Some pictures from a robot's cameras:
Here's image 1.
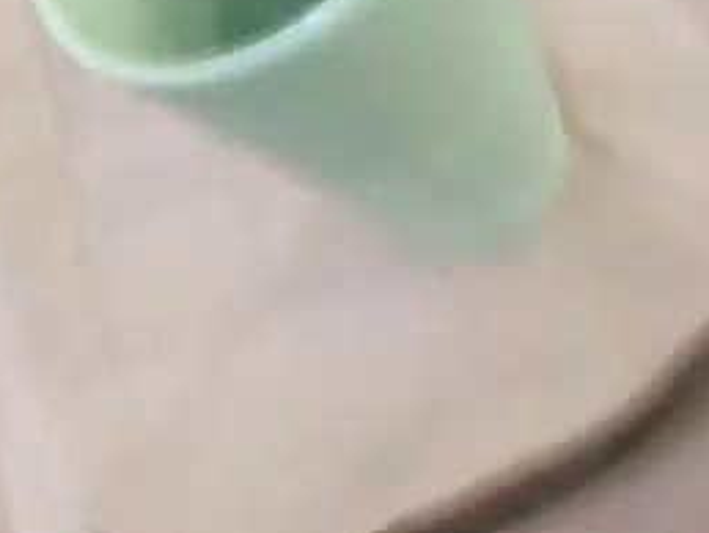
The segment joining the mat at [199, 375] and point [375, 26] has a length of 18.4 cm.
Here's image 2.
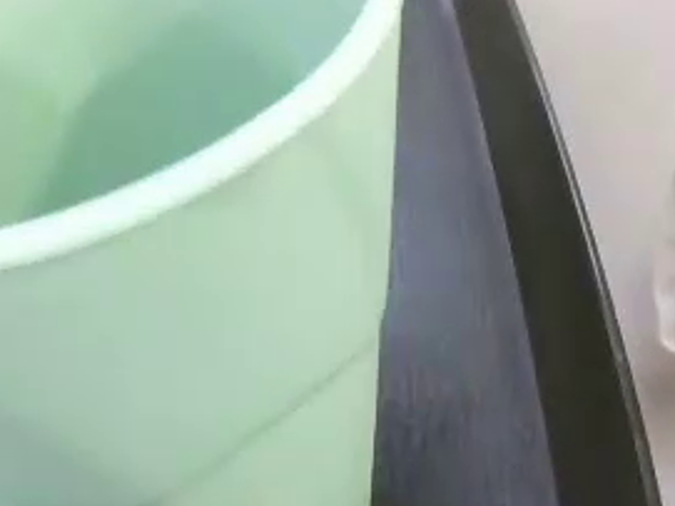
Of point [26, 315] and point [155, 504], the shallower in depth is point [26, 315].
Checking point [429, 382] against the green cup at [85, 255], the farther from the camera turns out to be point [429, 382].
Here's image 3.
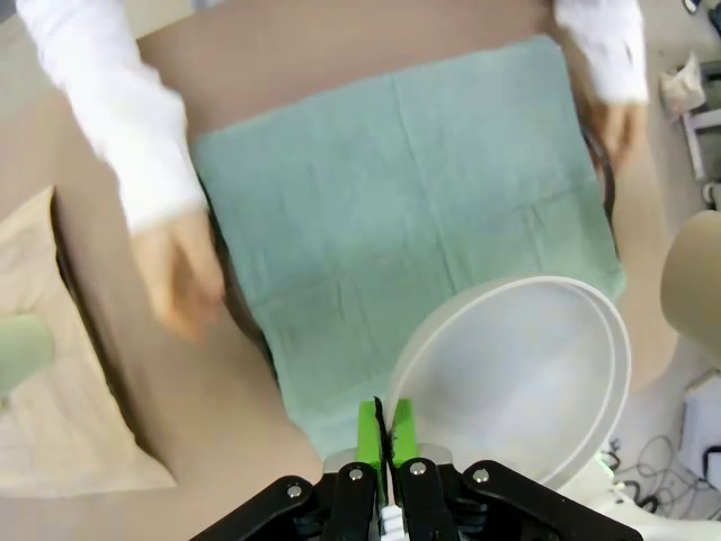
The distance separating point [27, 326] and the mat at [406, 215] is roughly 40.3 cm.
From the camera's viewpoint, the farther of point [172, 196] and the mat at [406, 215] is the mat at [406, 215].
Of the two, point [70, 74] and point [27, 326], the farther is point [27, 326].
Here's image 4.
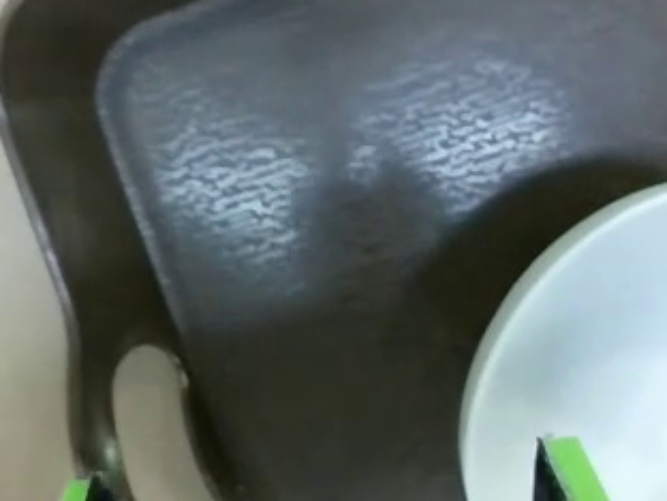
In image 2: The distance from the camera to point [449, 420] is 23.7 cm.
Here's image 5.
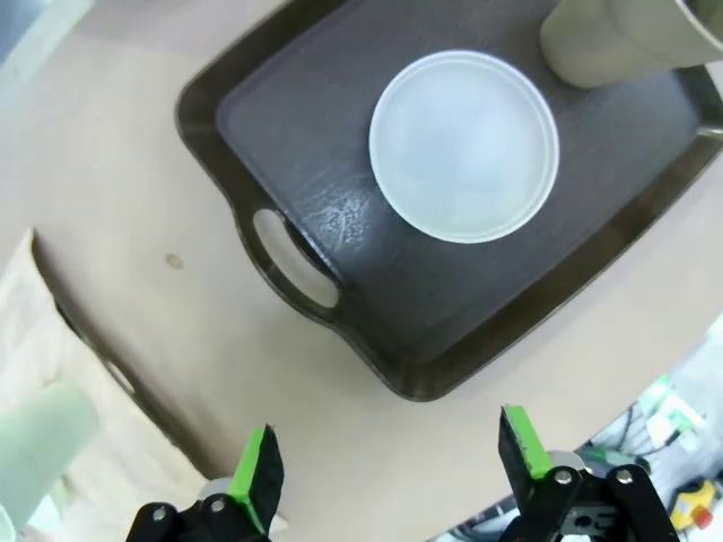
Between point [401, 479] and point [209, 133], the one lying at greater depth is point [401, 479].
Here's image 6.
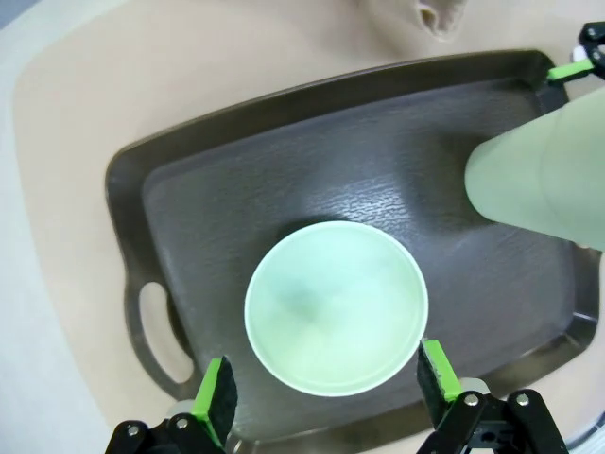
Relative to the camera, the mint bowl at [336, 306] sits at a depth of 24.2 cm.
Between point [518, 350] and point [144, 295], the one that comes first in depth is point [144, 295].
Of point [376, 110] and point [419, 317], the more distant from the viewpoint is point [376, 110].
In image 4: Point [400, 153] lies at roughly 20.7 cm from the camera.
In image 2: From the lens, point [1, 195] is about 15.2 cm away.
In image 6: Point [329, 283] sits 24.1 cm from the camera.
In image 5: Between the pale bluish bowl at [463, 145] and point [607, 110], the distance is 15.9 cm.
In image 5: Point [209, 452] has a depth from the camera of 32.4 cm.
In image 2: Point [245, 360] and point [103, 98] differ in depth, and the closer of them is point [245, 360].
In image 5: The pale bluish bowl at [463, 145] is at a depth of 25.8 cm.
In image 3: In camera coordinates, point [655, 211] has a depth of 39.3 cm.
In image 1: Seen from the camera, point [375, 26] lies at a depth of 15.9 cm.
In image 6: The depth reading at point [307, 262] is 23.8 cm.
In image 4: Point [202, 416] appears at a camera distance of 21.5 cm.
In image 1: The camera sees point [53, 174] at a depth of 36.7 cm.
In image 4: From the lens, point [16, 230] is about 19.6 cm away.
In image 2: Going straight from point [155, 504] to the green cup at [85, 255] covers 4.8 cm.
